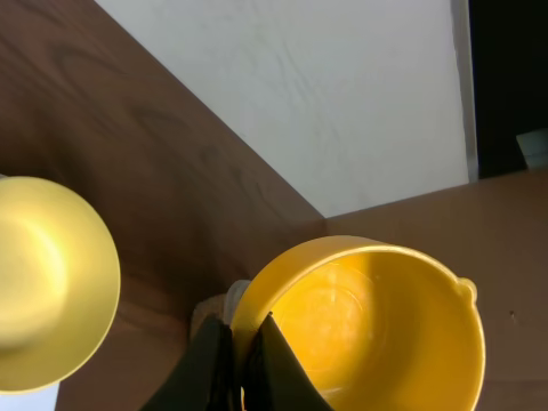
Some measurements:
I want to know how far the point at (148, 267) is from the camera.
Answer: about 0.395 metres
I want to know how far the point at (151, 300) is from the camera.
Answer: about 0.388 metres
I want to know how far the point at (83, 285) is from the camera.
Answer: about 0.252 metres
